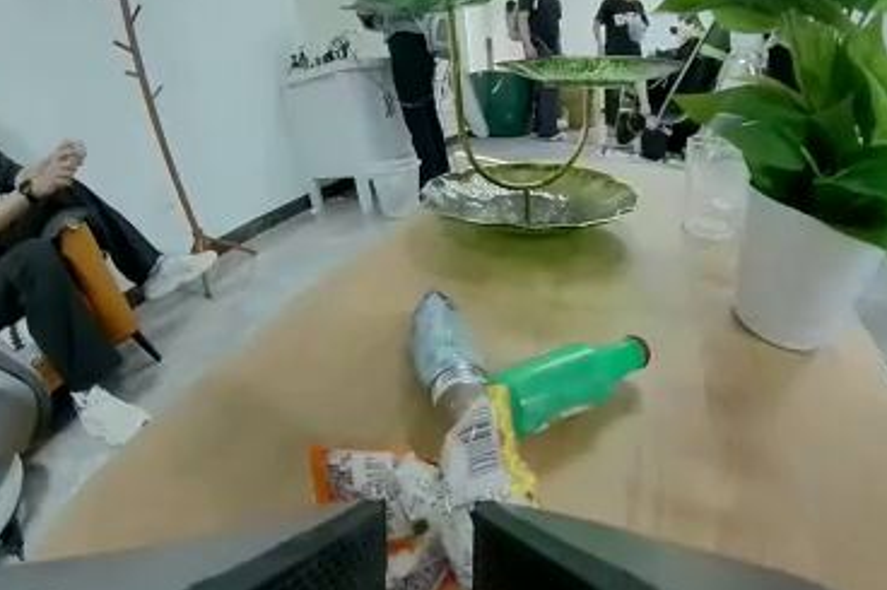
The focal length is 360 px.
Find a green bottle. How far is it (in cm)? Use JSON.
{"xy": [560, 384], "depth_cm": 17.1}
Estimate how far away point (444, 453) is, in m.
0.131
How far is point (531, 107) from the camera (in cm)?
322.2
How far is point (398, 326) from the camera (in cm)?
27.6
